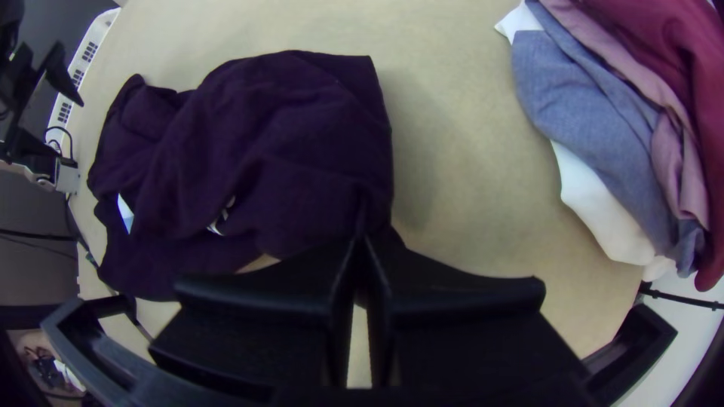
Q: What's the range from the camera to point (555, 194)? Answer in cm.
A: The estimated depth of point (555, 194) from the camera is 18.1 cm.
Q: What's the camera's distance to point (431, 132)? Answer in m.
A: Point (431, 132) lies at roughly 0.206 m from the camera.
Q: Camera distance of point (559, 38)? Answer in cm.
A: Point (559, 38) appears at a camera distance of 14.1 cm.
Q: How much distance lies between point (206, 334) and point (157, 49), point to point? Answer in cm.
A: The segment joining point (206, 334) and point (157, 49) has a length of 45.9 cm.
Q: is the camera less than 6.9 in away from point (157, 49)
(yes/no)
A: No.
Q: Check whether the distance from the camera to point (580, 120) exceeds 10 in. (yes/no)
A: No.
